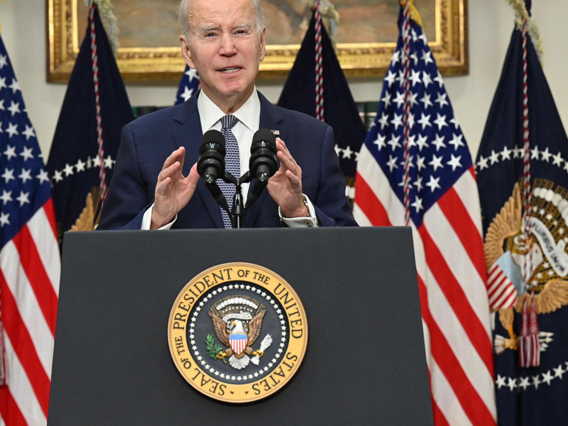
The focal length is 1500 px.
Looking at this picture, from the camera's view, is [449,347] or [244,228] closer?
[244,228]

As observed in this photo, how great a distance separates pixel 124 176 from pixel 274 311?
4.96ft

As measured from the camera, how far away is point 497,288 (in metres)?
7.32

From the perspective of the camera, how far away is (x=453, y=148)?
7374 millimetres

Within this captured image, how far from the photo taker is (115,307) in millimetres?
2636

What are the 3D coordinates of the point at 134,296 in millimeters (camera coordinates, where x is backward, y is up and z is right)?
(-2639, -148, -263)

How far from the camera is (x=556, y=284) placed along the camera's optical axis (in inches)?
290

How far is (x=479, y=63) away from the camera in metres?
8.17

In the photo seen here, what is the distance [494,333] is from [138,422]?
5.06 m

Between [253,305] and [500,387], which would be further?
[500,387]

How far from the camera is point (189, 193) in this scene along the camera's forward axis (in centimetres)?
340

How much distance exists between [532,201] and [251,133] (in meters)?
3.54

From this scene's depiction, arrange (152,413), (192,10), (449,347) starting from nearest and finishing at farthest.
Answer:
1. (152,413)
2. (192,10)
3. (449,347)

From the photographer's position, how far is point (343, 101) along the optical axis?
25.0 ft

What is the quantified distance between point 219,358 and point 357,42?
18.9ft

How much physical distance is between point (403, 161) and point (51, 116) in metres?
2.07

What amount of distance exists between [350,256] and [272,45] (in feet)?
18.1

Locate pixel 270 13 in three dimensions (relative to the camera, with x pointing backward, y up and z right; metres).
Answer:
(-8.15, 1.09, -0.07)

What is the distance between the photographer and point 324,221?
3627 mm

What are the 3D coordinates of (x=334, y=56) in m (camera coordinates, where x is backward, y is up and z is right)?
(-7.59, 0.79, 0.25)

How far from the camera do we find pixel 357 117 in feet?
25.0

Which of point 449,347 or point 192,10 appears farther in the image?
point 449,347

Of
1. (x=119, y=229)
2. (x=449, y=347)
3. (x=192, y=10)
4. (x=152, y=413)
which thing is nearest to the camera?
(x=152, y=413)
